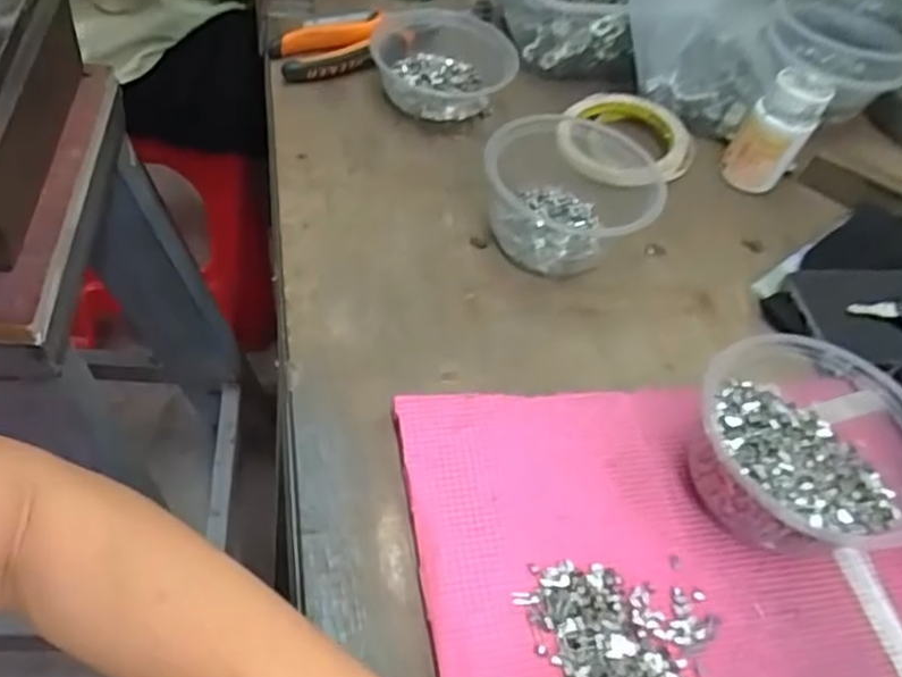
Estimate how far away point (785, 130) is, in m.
0.528
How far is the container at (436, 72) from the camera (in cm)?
60.1
